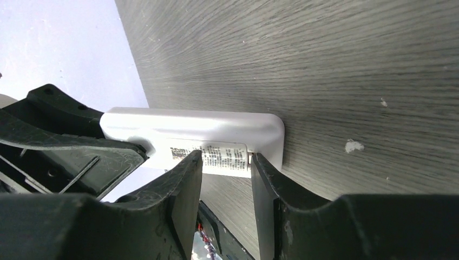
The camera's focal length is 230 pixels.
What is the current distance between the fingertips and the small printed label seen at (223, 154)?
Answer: 0.004 metres.
